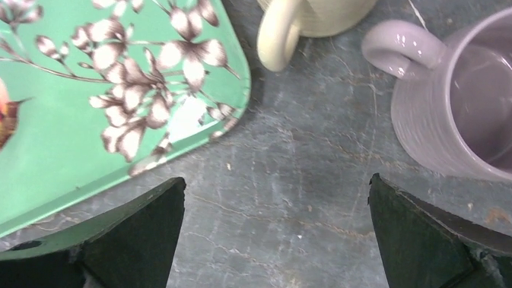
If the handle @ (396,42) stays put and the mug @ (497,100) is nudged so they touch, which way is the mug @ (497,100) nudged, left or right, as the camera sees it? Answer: Left
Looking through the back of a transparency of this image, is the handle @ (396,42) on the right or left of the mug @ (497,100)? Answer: Right
